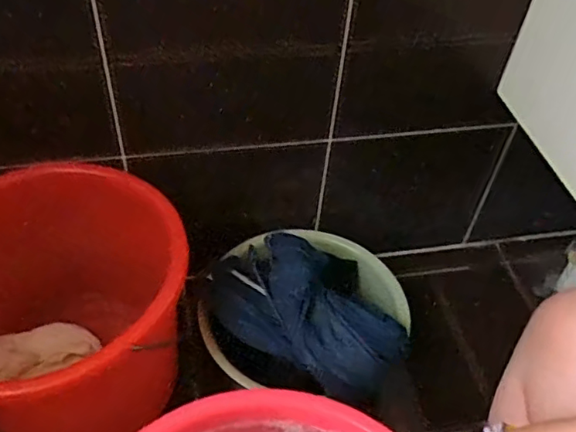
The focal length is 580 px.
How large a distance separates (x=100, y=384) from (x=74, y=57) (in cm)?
40.9

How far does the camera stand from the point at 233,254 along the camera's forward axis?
0.91 metres

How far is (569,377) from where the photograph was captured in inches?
18.58

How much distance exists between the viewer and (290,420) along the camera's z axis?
55.8 cm

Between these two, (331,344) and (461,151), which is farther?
(461,151)

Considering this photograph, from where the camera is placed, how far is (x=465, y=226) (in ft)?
3.69

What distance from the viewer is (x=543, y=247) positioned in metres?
1.10

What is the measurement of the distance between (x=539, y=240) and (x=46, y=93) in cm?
88.5

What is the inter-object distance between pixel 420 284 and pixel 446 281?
56 mm

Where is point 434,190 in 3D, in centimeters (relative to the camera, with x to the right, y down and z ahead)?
(26.5, -4.5, 106.5)

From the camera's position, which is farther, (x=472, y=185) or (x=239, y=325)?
(x=472, y=185)

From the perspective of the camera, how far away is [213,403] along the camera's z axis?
0.55m

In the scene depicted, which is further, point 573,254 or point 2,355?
point 573,254

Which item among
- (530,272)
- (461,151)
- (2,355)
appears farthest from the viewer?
(530,272)

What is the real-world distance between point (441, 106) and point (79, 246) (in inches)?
23.43

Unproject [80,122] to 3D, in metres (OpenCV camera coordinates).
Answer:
(-0.291, -0.130, 0.811)

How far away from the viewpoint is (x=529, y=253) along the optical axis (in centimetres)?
110.3

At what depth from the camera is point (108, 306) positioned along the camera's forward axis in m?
0.90

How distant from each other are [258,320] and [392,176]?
1.348 feet

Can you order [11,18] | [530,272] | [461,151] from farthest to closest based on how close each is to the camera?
1. [530,272]
2. [461,151]
3. [11,18]

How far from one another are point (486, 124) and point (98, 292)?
0.65 m

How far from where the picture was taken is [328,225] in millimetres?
1169

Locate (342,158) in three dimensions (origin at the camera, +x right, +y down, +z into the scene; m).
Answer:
(0.096, -0.100, 1.046)
